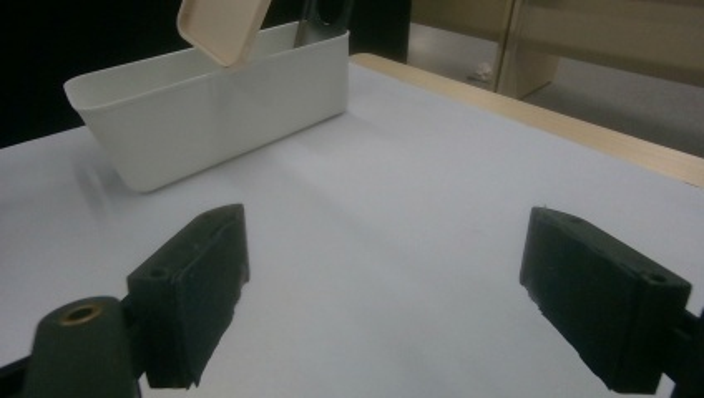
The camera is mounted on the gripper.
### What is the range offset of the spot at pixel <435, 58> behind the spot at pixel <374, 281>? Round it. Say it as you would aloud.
two hundred twenty-seven centimetres

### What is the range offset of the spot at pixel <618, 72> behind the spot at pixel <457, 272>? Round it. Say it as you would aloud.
one hundred ninety-five centimetres

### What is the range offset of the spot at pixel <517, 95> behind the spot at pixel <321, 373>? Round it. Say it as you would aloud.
one hundred seventy-four centimetres

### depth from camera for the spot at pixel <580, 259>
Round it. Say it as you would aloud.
eight centimetres

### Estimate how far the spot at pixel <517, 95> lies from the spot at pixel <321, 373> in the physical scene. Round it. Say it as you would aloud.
two hundred eight centimetres

